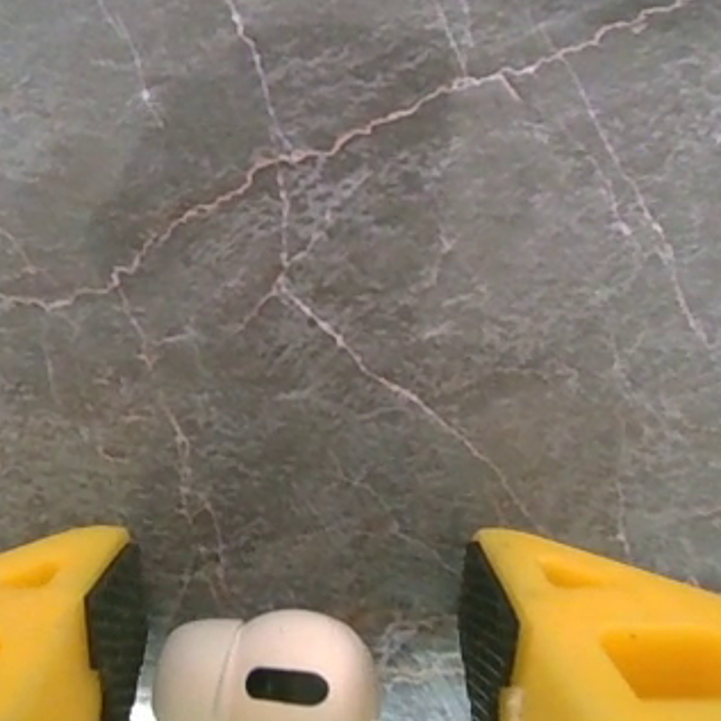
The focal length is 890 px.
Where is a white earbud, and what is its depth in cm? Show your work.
Pixel: (276, 688)
Edge pixels: (153, 695), (378, 695)
Apparent size = 378 − 153 = 225 px
True size ≈ 2.2 cm
Depth = focal length × true size / apparent size = 890 × 2.2 / 225 = 8.7 cm
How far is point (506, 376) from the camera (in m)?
0.091
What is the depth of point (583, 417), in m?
0.092
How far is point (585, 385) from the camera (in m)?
0.091
